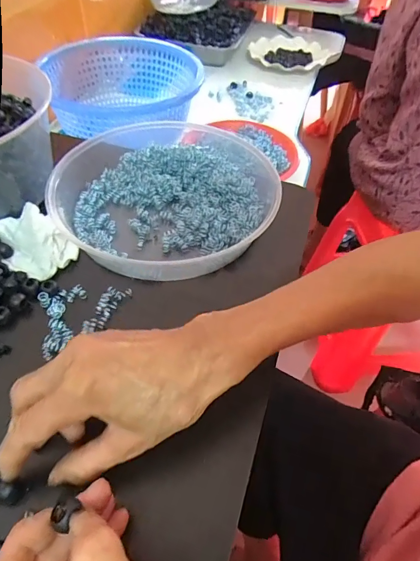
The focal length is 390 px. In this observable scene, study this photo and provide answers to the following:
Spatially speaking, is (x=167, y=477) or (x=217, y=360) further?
(x=167, y=477)

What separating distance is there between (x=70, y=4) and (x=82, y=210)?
0.557 metres

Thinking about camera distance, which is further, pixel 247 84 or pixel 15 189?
pixel 247 84

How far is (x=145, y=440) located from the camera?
0.224 m

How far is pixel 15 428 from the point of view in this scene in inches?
8.43

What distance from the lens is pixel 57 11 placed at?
722 millimetres

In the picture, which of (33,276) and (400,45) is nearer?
(33,276)

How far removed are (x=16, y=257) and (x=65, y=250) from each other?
45 mm

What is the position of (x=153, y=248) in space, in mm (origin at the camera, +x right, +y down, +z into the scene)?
(-55, -31, 381)

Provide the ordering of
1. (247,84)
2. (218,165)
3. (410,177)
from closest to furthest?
(218,165), (410,177), (247,84)

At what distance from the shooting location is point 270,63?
0.937 metres

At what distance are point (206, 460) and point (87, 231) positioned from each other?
0.795ft

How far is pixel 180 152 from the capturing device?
17.58 inches

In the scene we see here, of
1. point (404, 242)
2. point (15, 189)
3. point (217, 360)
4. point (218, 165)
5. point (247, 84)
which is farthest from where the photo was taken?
point (247, 84)

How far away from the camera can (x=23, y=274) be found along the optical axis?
341mm

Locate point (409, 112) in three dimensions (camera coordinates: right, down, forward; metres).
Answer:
(0.337, -0.284, 0.652)

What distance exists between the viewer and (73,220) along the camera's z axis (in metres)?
0.399

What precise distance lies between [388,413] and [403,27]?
0.649 metres

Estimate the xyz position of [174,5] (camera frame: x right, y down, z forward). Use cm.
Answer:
(-8.9, -69.3, 97.4)

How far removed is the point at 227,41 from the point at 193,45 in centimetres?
9.1

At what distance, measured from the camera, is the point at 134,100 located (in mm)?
804

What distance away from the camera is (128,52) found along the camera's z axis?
757mm

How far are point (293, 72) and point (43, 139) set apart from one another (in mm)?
707
